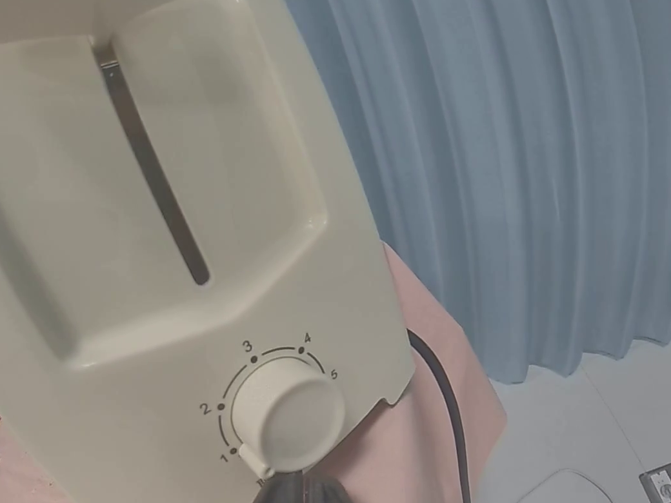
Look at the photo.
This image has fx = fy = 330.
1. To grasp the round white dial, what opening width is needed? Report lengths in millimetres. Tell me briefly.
From the image, the width of the round white dial is estimated at 30 mm.
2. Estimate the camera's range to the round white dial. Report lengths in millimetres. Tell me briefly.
The depth of the round white dial is 80 mm.
